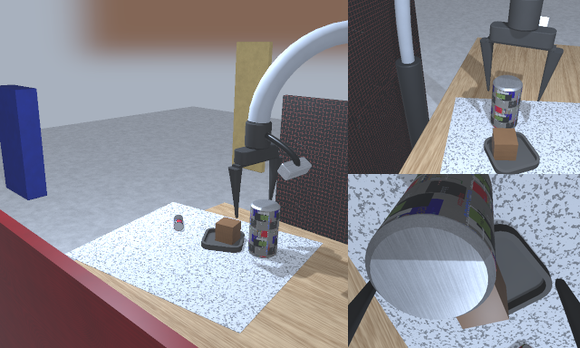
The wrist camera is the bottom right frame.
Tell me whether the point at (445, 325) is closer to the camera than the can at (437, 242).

Nope.

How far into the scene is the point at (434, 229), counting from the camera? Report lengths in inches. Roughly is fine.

That's 4in.

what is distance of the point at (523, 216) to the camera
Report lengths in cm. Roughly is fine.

Its depth is about 24cm.

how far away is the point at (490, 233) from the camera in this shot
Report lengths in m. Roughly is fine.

I'd say 0.14m.

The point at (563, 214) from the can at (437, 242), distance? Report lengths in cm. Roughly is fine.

I get 16cm.

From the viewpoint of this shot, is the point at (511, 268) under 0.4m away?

Yep.

